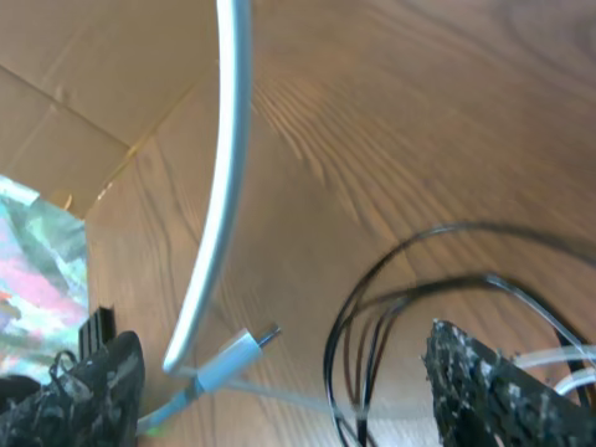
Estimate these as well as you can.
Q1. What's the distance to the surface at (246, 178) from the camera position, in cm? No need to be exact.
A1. 56 cm

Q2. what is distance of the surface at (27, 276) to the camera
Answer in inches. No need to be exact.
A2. 37 in

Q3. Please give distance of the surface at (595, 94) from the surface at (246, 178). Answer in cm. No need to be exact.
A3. 39 cm

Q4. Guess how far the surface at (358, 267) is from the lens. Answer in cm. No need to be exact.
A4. 38 cm

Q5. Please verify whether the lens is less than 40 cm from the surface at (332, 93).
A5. no

